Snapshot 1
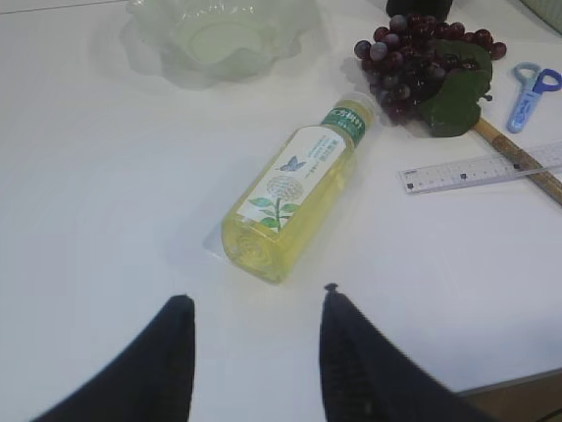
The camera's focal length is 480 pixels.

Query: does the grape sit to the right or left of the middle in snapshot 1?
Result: right
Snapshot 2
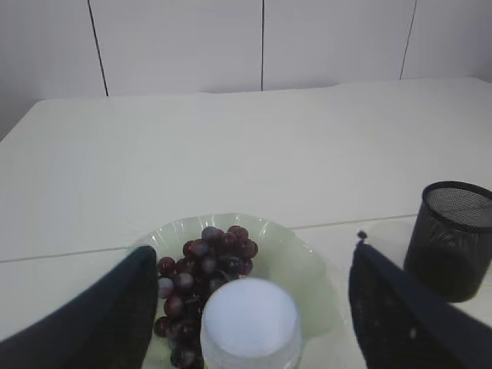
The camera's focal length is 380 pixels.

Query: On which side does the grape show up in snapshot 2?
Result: left
